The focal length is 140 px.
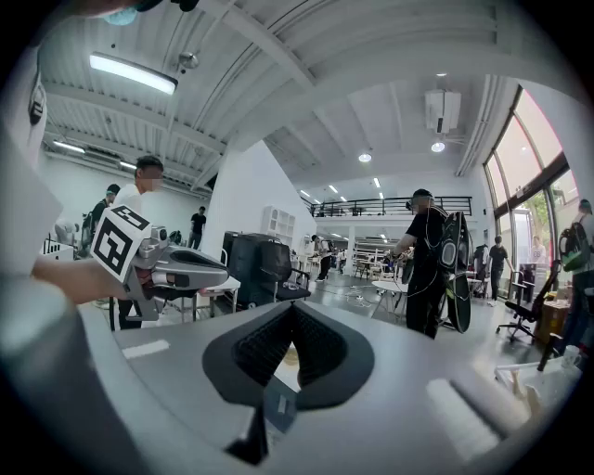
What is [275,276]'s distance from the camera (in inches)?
55.87

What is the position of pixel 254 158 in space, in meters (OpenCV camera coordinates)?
(-1.017, -1.931, 3.294)

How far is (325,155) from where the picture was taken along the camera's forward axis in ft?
21.906

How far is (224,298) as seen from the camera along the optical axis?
181.5 cm

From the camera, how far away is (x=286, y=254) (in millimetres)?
2032

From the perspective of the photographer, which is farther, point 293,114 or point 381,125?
point 381,125

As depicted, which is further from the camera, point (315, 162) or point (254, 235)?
point (315, 162)

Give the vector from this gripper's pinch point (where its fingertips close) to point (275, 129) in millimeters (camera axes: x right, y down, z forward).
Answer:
(-239, -1386, 1450)

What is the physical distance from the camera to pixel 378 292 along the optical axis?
339.9 centimetres

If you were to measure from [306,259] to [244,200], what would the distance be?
8.599 ft

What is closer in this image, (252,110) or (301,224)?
(252,110)

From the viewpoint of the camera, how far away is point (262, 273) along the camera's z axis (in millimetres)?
1710

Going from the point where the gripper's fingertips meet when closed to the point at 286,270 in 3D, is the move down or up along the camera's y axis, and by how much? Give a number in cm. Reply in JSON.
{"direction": "down", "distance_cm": 47.0}

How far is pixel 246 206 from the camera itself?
3158 millimetres

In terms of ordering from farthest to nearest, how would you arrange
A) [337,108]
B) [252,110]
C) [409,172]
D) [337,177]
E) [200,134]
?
[337,177] > [409,172] > [337,108] > [200,134] > [252,110]

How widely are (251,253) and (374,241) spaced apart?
6698 millimetres

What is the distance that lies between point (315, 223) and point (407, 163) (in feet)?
16.578

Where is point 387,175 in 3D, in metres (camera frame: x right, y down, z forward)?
(4.303, -2.656, 5.540)

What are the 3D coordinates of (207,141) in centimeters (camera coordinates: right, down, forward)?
(-155.9, -164.7, 201.9)

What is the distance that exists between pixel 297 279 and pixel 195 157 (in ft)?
13.902

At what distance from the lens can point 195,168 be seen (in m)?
3.214

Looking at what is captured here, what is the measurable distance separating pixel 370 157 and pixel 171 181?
7.553 meters

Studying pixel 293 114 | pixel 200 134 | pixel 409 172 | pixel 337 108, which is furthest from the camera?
pixel 409 172

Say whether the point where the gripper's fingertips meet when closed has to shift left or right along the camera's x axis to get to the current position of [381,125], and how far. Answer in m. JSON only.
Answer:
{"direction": "right", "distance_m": 3.435}

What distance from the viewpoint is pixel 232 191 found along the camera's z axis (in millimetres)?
2070

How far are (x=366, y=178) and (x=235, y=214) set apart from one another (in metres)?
6.373

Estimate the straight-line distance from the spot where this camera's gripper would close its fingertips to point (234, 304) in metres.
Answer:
1.560
